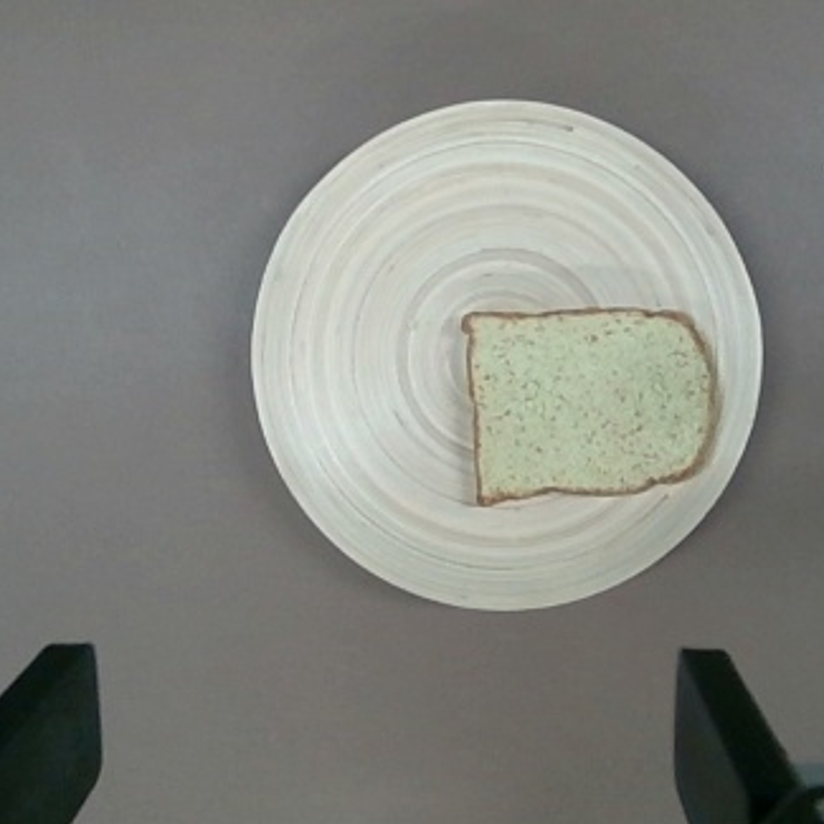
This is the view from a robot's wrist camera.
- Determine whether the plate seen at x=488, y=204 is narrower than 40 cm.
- yes
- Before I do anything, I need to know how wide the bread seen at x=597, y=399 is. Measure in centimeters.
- Close to 14.0 cm.
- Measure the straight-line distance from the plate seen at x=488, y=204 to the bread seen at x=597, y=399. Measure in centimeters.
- My estimate is 13.6 cm.
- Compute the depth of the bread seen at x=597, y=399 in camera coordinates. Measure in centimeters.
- Around 58.3 cm.
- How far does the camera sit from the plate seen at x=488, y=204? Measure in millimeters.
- Roughly 603 mm from the viewpoint.
